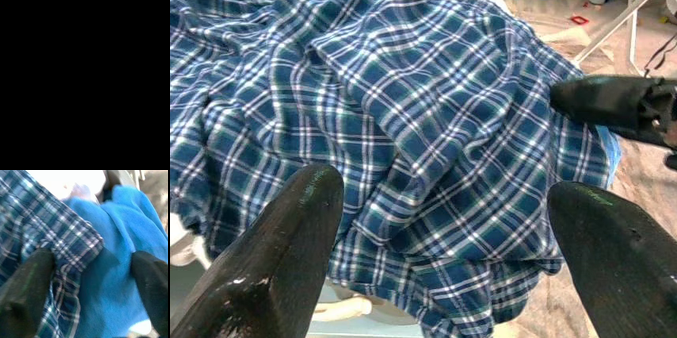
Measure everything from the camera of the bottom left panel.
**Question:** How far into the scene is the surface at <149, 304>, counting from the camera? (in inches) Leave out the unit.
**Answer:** 2.9

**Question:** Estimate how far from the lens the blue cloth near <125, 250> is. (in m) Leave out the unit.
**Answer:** 0.099

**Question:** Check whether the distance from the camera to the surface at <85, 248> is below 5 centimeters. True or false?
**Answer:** false

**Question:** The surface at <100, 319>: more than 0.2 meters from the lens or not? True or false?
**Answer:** false

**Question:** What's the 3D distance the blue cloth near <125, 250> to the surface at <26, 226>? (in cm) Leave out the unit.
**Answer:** 7.0

